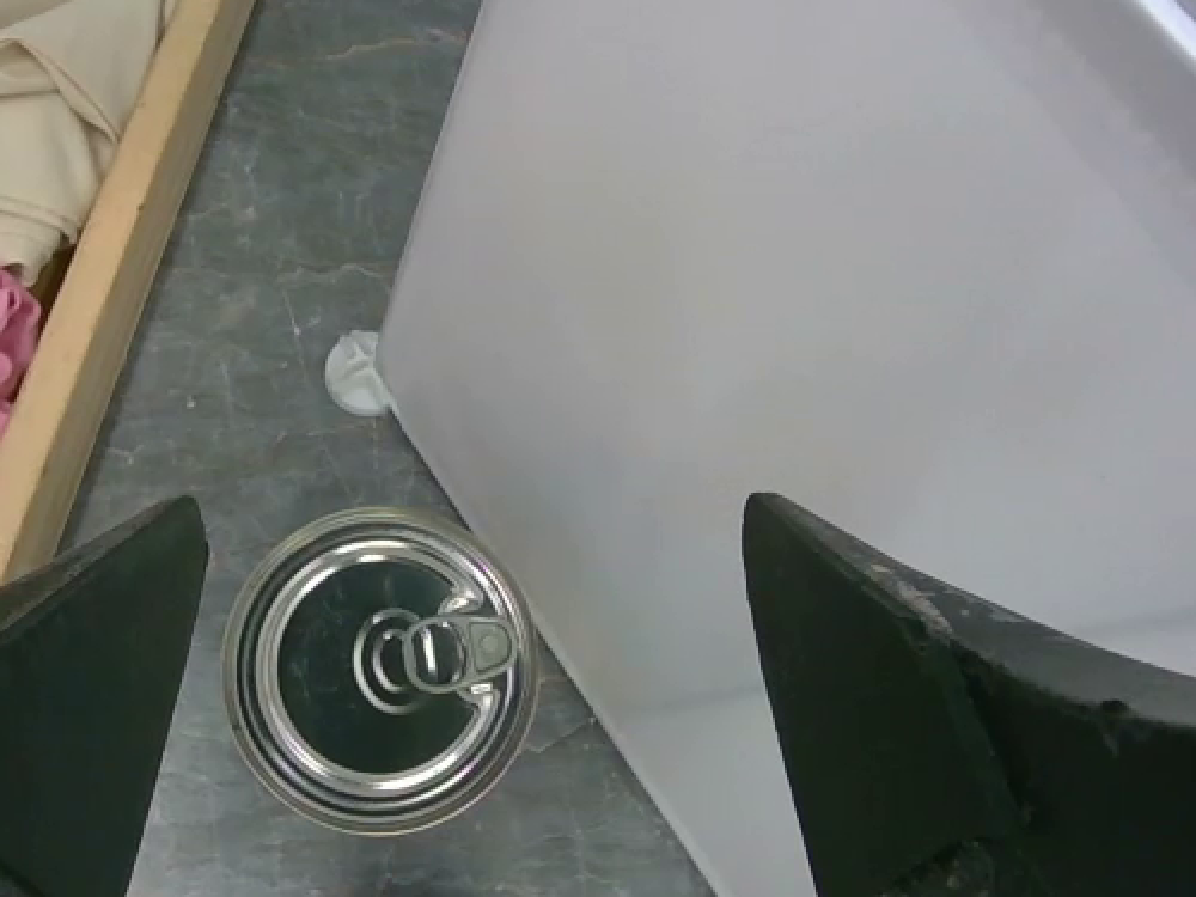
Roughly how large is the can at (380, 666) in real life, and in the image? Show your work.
Real span ≈ 8.4 cm
Opposite edges: (380, 508), (380, 833)
Span in the image = 833 - 508 = 325 px
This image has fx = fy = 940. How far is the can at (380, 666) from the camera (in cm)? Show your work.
Distance = focal length * real span / span in the image = 940 * 8.4 / 325 = 24.3 cm
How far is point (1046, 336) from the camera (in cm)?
13.1
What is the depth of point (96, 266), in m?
0.331
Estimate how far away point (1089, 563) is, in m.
0.143
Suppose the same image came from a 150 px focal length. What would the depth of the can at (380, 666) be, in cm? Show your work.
Distance = focal length * real span / span in the image = 150 * 8.4 / 325 = 3.9 cm
